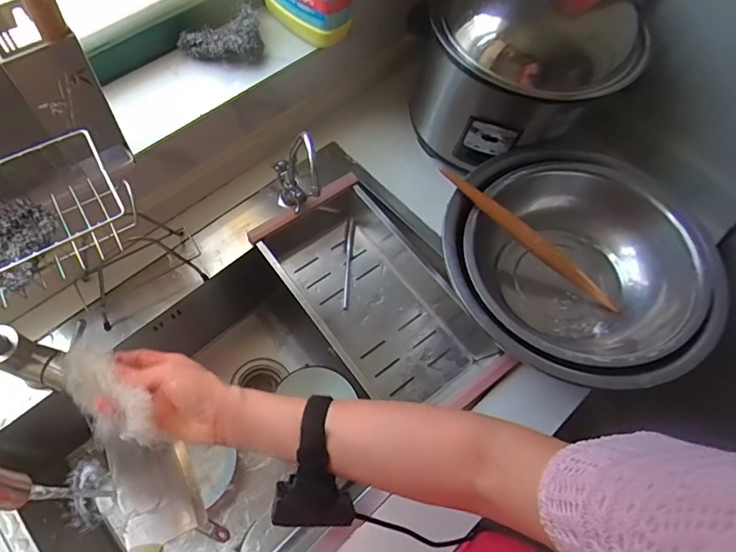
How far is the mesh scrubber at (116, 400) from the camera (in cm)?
46.2
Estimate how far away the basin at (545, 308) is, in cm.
65.4
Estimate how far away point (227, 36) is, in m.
0.66
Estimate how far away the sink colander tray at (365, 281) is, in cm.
71.9
